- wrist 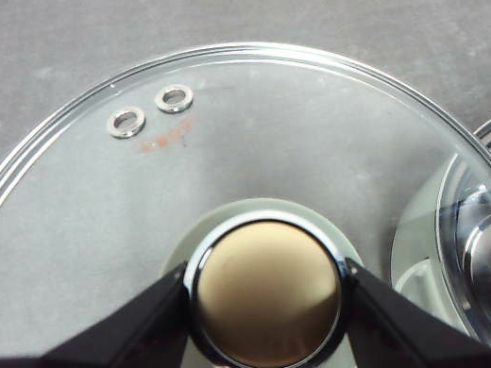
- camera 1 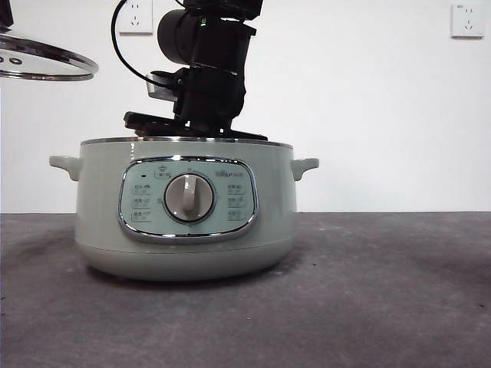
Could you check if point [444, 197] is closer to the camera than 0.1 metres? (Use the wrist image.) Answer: No
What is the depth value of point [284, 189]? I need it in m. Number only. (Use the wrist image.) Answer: 0.460
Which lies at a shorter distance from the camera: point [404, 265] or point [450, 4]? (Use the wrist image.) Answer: point [404, 265]
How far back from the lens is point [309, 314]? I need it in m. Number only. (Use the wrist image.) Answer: 0.106
